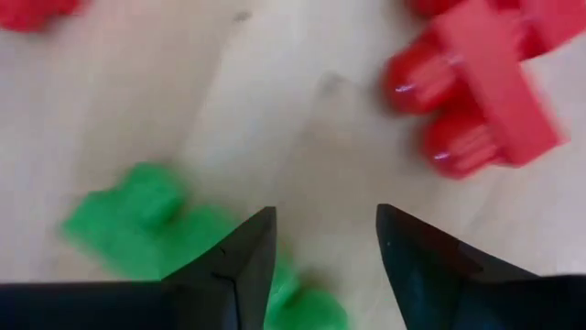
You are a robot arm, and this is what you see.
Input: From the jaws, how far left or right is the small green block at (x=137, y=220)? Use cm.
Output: left by 7.3
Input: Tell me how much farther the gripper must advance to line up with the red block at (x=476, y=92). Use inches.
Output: 0.5
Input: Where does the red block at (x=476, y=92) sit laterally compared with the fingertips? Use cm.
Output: right by 5.4
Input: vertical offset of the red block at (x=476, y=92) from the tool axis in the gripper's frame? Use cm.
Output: up by 4.4
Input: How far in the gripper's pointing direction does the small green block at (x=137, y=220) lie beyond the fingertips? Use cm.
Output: 0.6
